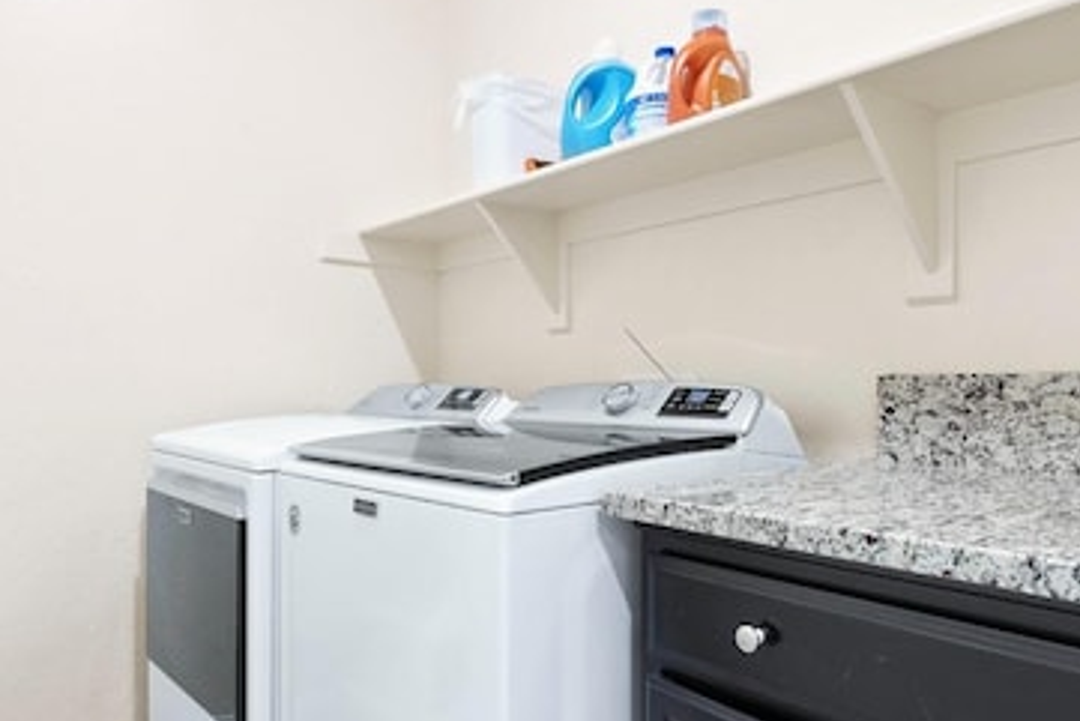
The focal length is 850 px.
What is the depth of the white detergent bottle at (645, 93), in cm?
166.0
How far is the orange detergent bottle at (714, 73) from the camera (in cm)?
156.4
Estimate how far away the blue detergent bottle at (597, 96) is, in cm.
180.3
